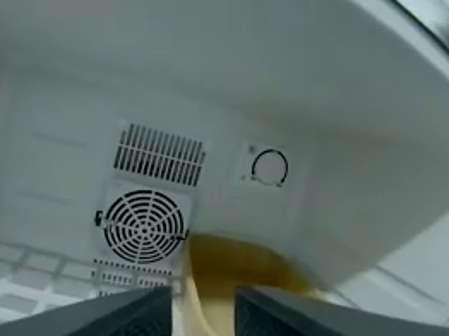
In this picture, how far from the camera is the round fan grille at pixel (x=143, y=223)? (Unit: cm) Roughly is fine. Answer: 26 cm.
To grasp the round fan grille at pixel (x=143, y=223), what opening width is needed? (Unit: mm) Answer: Just about 83 mm.
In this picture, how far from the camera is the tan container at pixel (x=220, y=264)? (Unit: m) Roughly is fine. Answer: Estimated at 0.28 m.
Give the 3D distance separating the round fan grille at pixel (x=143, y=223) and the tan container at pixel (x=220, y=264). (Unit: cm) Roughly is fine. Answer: That's roughly 10 cm.
